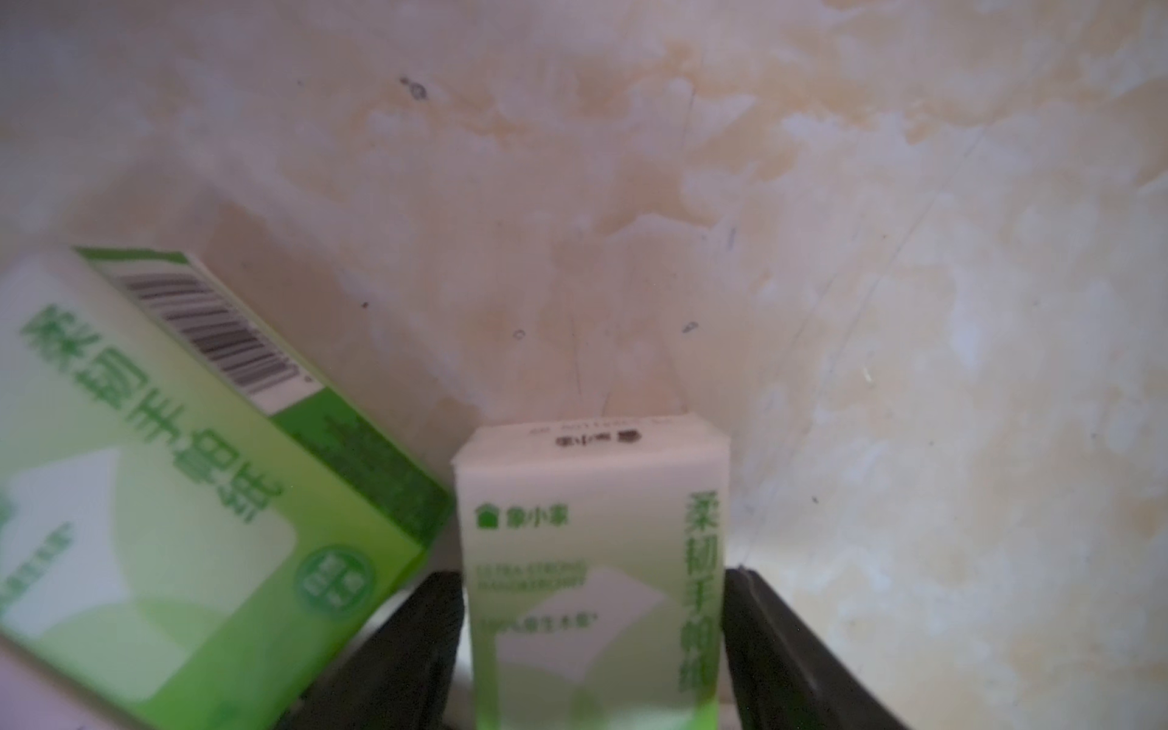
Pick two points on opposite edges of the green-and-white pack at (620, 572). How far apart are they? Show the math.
True size ~ 4.6 cm
Endpoints: (464, 572), (723, 572)
Size in the image = 723 - 464 = 259 px
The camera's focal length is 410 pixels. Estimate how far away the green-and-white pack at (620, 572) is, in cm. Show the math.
Distance = focal length * true size / size in the image = 410 * 4.6 / 259 = 7.3 cm
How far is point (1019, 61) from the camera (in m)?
0.10
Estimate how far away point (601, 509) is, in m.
0.07
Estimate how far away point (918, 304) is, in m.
0.10
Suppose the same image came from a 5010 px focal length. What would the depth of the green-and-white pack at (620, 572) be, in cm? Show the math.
Distance = focal length * true size / size in the image = 5010 * 4.6 / 259 = 89.0 cm
